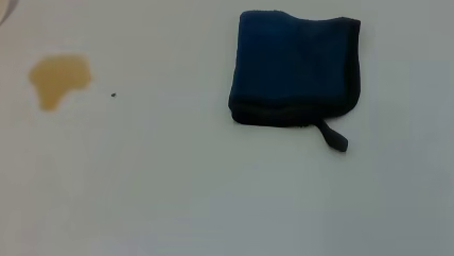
Question: Would the stain seen at (57, 75) make it through a 2.2 cm-wide passage? Yes or no?
Answer: no

